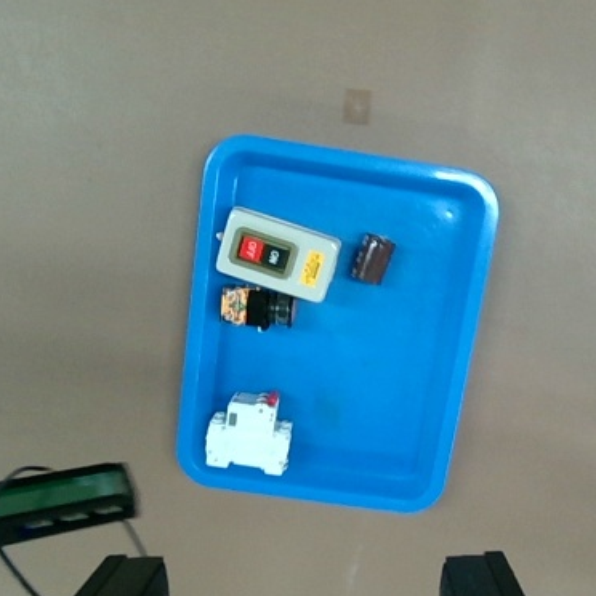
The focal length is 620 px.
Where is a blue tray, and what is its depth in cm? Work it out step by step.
Pixel: (369, 366)
Edges: (304, 499), (357, 153)
Span in the image = sqrt((357 - 304)^2 + (499 - 153)^2) = 350 px
Physical span ≈ 32.9 cm
Distance from the camera = focal length * physical span / span in the image = 620 * 32.9 / 350 = 58.3 cm
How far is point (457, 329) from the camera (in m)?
0.58
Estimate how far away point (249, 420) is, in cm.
58.5
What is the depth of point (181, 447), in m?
0.60
